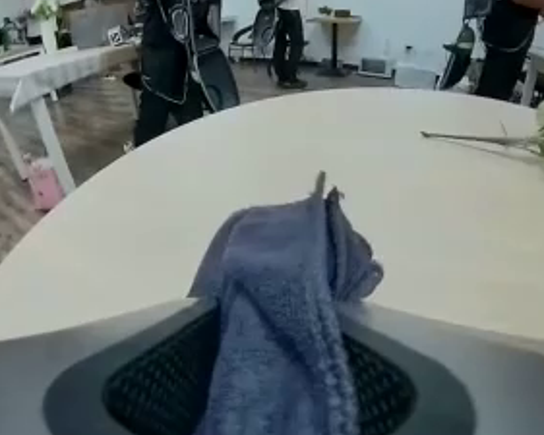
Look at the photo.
Ranking the spot at (264, 165) and the spot at (483, 258) by depth, the farther comes out as the spot at (264, 165).
The range from the camera to the spot at (51, 225) is 25 cm.
The distance from the spot at (144, 165) to the spot at (51, 225) is 13 cm.
distance from the spot at (483, 258) to the spot at (117, 244) is roughly 31 cm
Measured point to point, the spot at (362, 124) and the spot at (264, 165) are 19 cm apart.
Out of the spot at (362, 124) and the spot at (144, 165), the one further from the camera is the spot at (362, 124).
Looking at the spot at (117, 244) and the spot at (330, 70), the one further back is the spot at (330, 70).
